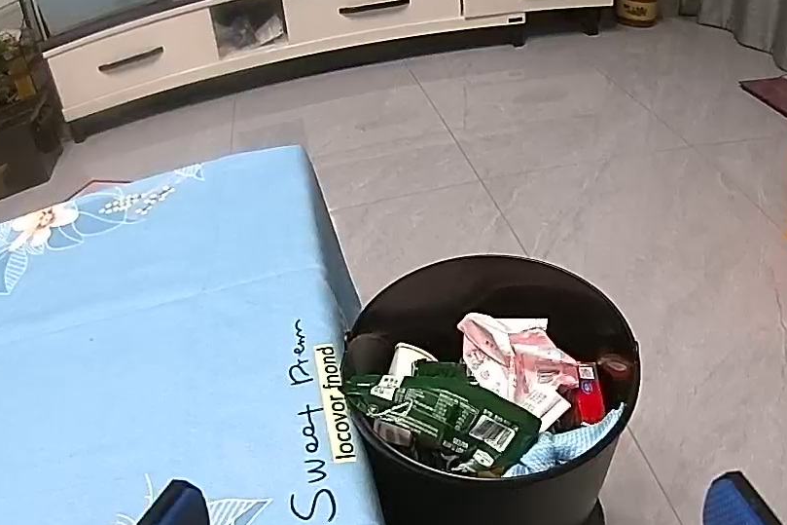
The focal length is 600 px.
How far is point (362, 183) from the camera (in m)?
1.408
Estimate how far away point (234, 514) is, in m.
0.353
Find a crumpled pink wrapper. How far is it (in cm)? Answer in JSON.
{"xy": [518, 352], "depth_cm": 48.2}
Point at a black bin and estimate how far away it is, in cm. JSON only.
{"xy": [489, 517], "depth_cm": 39.1}
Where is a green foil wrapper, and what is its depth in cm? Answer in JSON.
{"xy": [445, 415], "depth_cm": 39.7}
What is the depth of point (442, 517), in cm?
40.5
